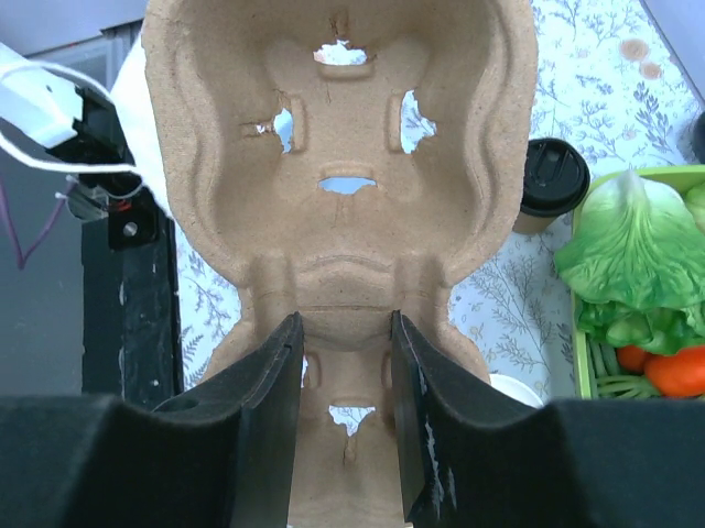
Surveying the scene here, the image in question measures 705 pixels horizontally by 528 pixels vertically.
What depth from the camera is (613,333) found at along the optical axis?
0.38 meters

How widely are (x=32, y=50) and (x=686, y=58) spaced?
3.284ft

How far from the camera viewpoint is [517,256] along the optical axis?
20.20 inches

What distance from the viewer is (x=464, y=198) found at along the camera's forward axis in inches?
5.21

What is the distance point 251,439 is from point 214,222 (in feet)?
0.26

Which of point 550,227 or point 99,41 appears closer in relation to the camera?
point 550,227

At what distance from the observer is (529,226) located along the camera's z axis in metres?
0.48

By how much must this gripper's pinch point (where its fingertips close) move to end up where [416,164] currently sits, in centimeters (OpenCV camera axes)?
(2.4, -5.6, 0.4)

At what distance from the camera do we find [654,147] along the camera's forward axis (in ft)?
1.76

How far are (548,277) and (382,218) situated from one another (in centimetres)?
41.1

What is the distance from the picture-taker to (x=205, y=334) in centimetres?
53.1

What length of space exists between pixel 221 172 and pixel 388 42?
0.07 m

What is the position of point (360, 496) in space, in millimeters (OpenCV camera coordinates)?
(3, 94, 177)

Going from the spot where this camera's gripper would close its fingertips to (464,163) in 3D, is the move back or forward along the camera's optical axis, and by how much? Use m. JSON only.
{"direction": "back", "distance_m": 0.024}

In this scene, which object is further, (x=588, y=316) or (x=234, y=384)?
(x=588, y=316)

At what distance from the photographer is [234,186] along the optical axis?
0.14 metres

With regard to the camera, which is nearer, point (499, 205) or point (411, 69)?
point (499, 205)

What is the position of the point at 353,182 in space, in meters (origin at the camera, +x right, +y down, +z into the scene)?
(0.000, -0.033, 0.164)

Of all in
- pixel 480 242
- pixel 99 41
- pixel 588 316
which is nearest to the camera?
pixel 480 242

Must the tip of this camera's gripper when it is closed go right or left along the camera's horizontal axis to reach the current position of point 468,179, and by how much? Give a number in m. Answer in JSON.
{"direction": "right", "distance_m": 0.035}

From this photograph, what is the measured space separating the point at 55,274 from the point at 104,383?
0.18 m

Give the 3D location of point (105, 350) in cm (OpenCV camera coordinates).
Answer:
(-31.3, 10.3, 54.1)

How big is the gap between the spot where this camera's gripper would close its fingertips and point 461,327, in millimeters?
371

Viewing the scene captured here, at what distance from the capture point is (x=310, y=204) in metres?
0.16

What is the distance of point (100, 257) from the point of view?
0.59 meters

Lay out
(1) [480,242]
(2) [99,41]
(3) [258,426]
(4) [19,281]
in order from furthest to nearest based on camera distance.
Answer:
1. (2) [99,41]
2. (4) [19,281]
3. (1) [480,242]
4. (3) [258,426]

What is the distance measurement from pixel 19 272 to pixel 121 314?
18.0 cm
